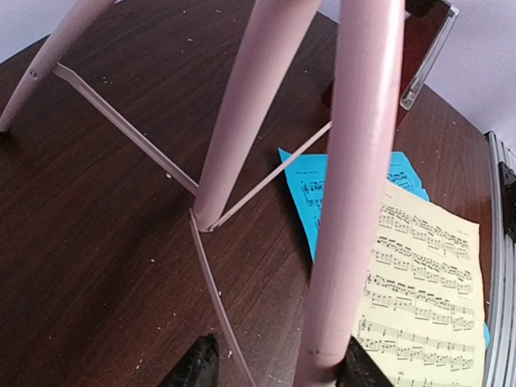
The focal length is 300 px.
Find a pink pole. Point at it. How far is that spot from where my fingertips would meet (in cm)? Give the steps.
Where the fingertips would meet: pixel (275, 348), depth ≈ 9.3 cm
Pink pole: pixel (367, 78), depth ≈ 5.5 cm
Forward = object depth - fingertip depth = 5.5 - 9.3 = -3.8 cm
Right of the fingertips ≈ 1.8 cm
Down from the fingertips ≈ -7.5 cm
Total distance = √(forward² + right² + down²) = √((-3.8)² + 1.8² + (-7.5)²) = 8.6 cm
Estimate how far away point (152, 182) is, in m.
0.253
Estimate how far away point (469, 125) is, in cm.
55.3
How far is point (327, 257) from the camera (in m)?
0.065
